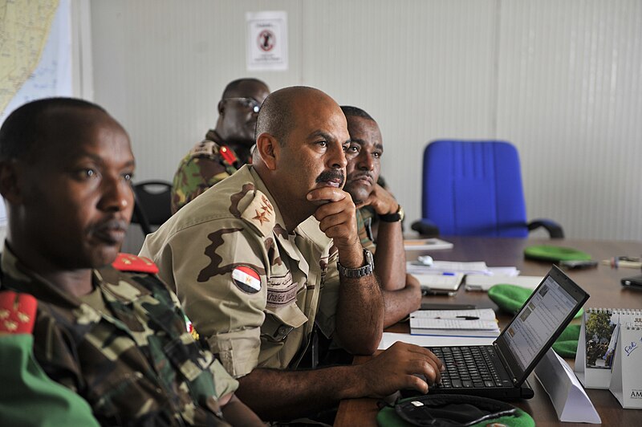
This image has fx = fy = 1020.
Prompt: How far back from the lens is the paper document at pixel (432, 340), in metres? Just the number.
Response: 2.34

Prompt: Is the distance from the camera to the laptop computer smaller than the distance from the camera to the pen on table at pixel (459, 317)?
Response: yes

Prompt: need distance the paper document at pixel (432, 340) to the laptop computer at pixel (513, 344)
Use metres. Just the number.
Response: 0.27

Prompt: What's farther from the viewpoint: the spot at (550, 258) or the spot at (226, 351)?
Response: spot at (550, 258)

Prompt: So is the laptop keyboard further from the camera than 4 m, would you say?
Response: no

